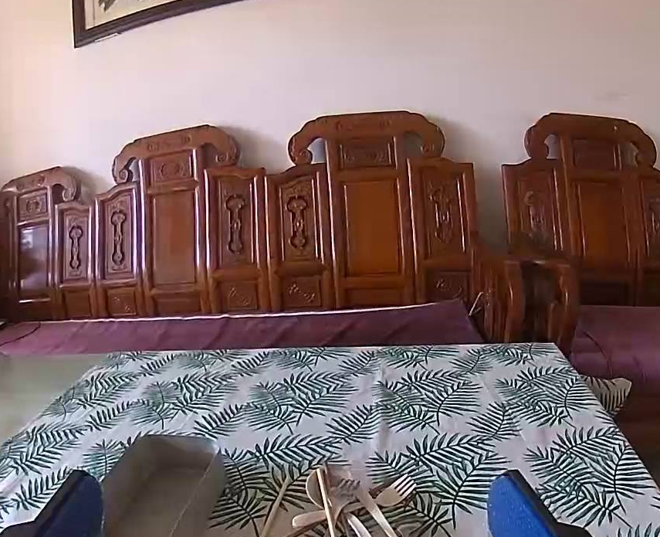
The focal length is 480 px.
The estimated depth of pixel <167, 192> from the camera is 167 cm.
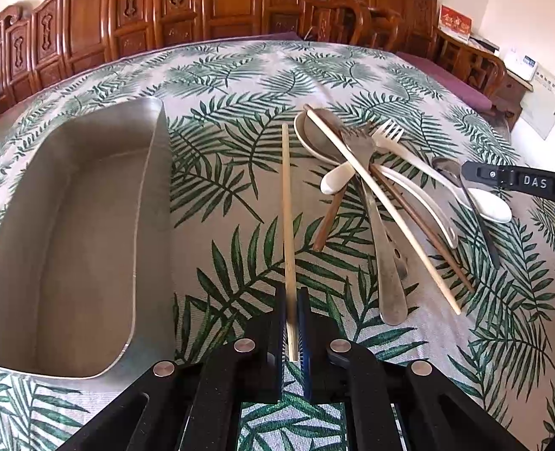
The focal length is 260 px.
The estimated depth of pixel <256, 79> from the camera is 33 cm.
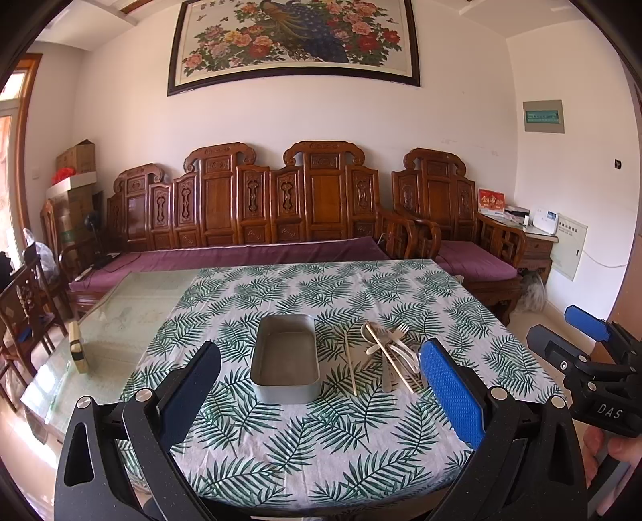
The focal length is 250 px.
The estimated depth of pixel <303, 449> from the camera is 31 cm.
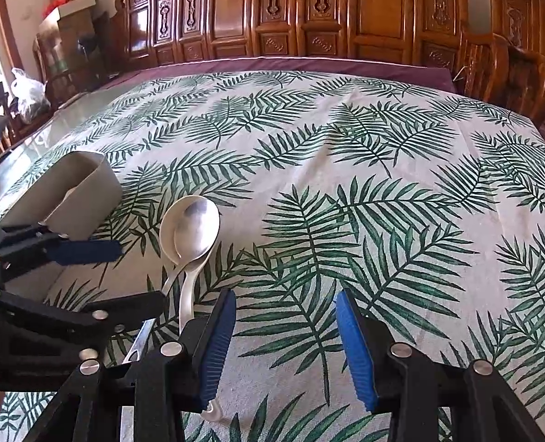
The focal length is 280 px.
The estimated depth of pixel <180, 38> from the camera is 126 cm.
